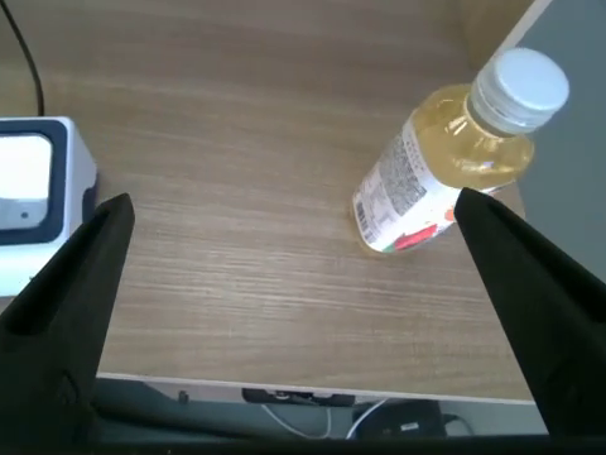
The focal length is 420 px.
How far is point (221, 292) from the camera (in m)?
0.318
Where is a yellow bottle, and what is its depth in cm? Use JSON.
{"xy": [461, 145], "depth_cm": 22.2}
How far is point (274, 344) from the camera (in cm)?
30.6
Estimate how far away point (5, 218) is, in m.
0.263
